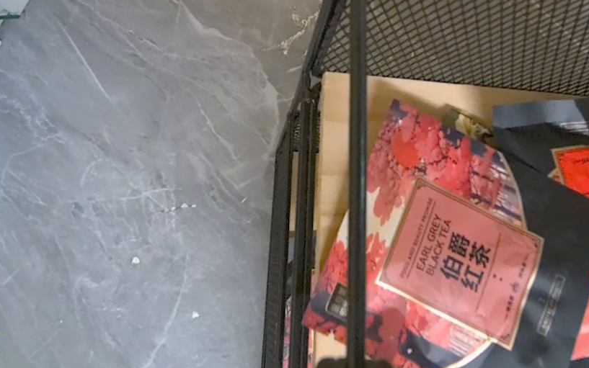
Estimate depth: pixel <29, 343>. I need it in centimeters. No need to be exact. Maybe 32 cm.
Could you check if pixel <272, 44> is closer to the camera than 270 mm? no
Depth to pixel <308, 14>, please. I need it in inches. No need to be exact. Its depth is about 14 in.
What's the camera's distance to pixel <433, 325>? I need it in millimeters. Roughly 163 mm from the viewpoint.
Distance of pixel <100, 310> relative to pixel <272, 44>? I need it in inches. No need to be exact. ~8 in
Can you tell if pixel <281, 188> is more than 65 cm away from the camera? no
